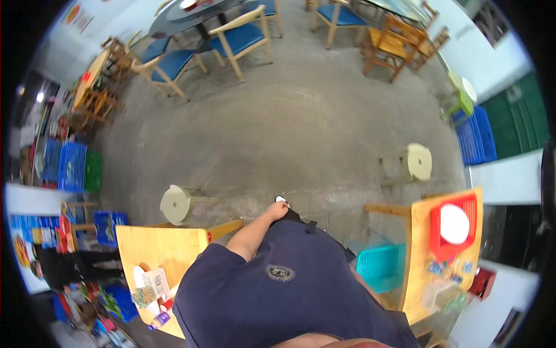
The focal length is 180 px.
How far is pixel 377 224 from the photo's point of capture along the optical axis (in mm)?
1394

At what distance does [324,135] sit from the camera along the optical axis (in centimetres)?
149.2

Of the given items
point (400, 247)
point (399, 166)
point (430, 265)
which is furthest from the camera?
point (399, 166)

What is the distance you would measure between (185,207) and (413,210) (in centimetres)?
134.7

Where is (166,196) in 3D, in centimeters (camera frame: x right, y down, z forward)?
(-80.4, 10.1, 106.8)

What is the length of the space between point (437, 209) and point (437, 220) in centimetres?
5.2

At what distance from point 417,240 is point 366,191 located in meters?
0.804

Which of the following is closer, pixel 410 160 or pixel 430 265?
pixel 430 265

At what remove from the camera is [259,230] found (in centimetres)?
54.0

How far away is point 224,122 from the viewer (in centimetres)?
159.3

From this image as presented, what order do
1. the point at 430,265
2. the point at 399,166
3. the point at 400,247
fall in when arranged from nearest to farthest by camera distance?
the point at 430,265, the point at 400,247, the point at 399,166

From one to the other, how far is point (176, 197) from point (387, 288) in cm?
164.0

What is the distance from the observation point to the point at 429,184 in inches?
52.33

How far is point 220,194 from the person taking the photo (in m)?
1.523

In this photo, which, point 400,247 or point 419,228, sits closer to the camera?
point 419,228

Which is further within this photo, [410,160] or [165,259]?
[410,160]

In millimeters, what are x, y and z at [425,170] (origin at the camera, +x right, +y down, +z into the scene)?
(1054, -85, 994)

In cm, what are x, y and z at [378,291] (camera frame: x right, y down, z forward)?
(69.4, 77.8, 96.4)

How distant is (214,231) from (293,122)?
43.00 inches

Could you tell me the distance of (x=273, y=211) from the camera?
25.59 inches

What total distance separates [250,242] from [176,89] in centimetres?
185.0

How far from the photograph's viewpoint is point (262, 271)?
0.859 feet

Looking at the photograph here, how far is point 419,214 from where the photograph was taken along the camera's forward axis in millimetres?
666
